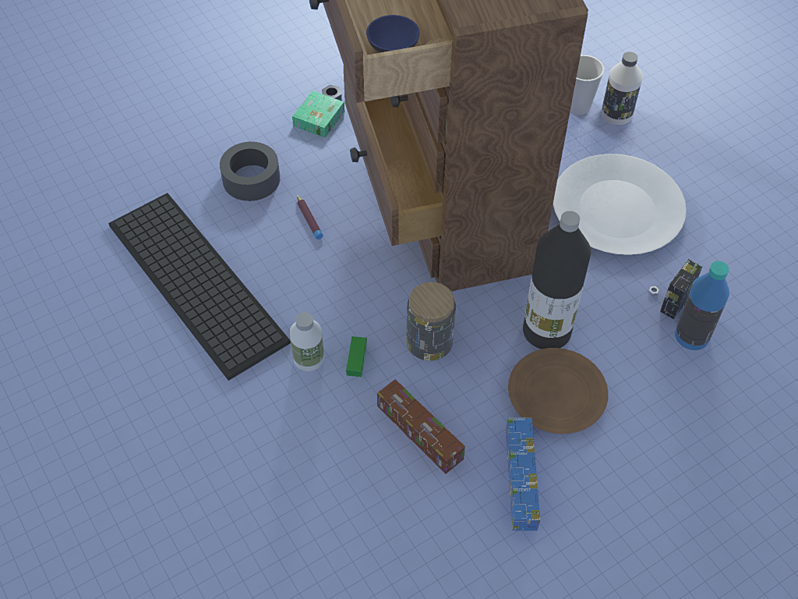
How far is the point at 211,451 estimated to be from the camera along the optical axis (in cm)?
178.0

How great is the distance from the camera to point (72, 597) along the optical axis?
1632 millimetres

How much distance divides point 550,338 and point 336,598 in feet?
1.903

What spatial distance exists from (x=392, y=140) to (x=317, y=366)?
456 millimetres

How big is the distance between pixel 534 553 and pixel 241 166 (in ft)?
3.189

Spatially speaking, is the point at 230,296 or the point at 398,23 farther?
the point at 230,296

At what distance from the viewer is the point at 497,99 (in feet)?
5.254

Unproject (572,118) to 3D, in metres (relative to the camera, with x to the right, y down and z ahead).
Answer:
(0.363, -0.378, 2.237)

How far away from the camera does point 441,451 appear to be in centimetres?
172.8

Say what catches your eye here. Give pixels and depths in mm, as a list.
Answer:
- plate (558, 390): 1847 mm

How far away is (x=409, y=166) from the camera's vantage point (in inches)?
77.58

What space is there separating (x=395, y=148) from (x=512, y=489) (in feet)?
2.236

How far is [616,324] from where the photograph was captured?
193.3 cm

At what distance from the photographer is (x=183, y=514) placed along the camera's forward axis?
1713 mm

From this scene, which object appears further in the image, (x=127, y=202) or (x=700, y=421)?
(x=127, y=202)

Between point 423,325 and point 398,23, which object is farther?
point 423,325

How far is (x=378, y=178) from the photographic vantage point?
6.083ft

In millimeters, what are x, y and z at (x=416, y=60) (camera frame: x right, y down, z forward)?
(25, -343, 1535)
